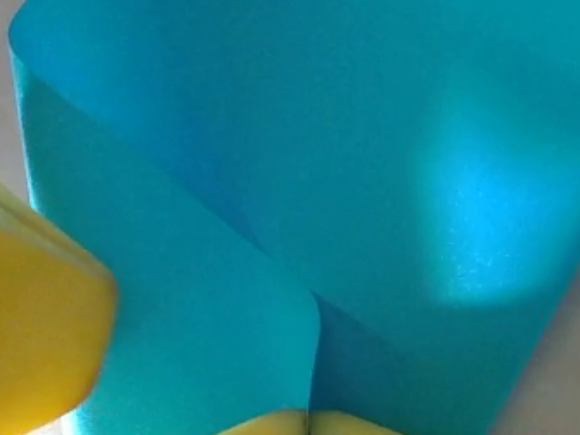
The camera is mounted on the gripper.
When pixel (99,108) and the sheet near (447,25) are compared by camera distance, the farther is pixel (99,108).
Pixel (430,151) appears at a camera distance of 87 mm.
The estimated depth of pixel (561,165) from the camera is 79 mm.
